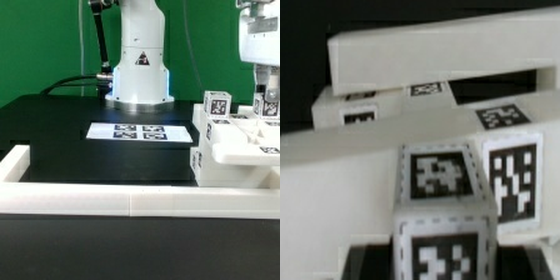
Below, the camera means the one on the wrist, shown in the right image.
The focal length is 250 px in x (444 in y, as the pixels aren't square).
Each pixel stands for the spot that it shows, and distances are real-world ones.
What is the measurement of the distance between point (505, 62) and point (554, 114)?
0.058 metres

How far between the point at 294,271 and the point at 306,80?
0.102m

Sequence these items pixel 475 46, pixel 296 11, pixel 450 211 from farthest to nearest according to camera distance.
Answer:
pixel 296 11 > pixel 475 46 > pixel 450 211

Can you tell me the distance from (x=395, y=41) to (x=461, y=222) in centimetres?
10.8

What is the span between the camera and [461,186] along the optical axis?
7.6 cm

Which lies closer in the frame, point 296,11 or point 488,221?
point 488,221

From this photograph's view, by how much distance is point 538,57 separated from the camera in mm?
164

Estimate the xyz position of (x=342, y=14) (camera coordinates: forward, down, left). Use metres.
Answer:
(0.187, -0.053, 0.058)

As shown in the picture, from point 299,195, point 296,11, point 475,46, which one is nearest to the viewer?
point 299,195

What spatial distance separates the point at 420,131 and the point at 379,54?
2.35 inches

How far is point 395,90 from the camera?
0.174 m

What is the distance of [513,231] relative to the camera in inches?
4.48

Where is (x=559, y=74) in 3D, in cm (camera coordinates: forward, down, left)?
(16.6, -2.5, -9.5)

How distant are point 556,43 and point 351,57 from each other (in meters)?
0.135

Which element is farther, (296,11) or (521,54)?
(296,11)

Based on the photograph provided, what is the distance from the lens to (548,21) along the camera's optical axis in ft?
0.525

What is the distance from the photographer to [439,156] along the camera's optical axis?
0.284 ft

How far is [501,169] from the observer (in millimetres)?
108

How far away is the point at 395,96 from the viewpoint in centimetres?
17.2

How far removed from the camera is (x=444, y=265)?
0.071 m

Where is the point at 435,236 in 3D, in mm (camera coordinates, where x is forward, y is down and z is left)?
(70, 15, -4)

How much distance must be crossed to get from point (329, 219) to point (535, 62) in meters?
0.138

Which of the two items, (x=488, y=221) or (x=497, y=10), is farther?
(x=497, y=10)
